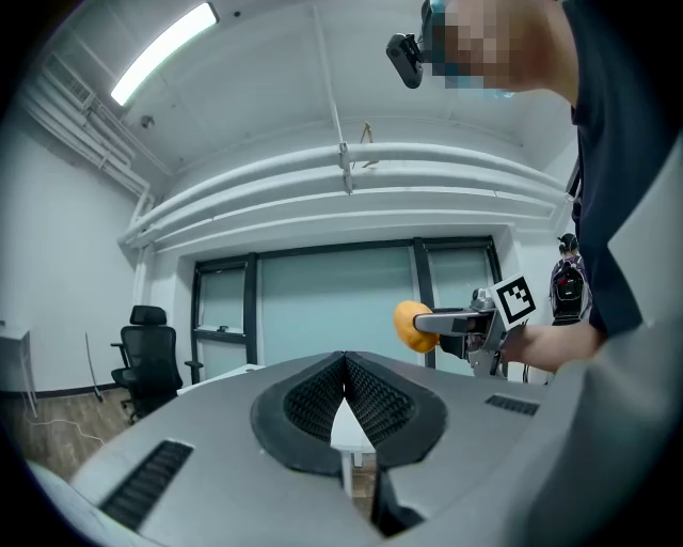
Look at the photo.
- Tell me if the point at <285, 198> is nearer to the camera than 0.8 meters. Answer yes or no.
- no
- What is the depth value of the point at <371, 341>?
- It's about 1.40 meters away.
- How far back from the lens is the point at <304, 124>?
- Its depth is about 1.53 meters.
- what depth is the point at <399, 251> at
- 1.54 meters.
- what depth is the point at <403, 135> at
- It's about 1.41 meters away.
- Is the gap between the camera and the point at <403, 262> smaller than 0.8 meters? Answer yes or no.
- no
